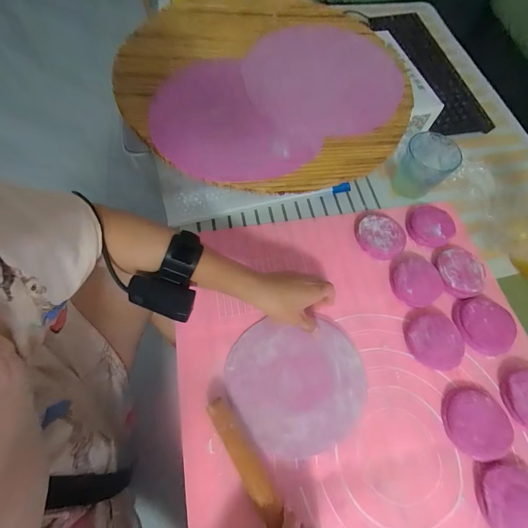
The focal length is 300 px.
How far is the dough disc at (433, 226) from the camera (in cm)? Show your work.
Endpoints: (405, 225), (455, 225)
True size ~ 8.5 cm
Size in the image = 455 - 405 = 50 px
Depth = focal length * true size / size in the image = 300 * 8.5 / 50 = 51.0 cm
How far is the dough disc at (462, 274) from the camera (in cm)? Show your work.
Endpoints: (433, 265), (483, 265)
True size ~ 7.8 cm
Size in the image = 483 - 433 = 50 px
Depth = focal length * true size / size in the image = 300 * 7.8 / 50 = 46.8 cm
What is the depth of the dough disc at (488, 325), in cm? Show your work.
Endpoints: (453, 322), (515, 322)
True size ~ 9.0 cm
Size in the image = 515 - 453 = 62 px
Depth = focal length * true size / size in the image = 300 * 9.0 / 62 = 43.5 cm
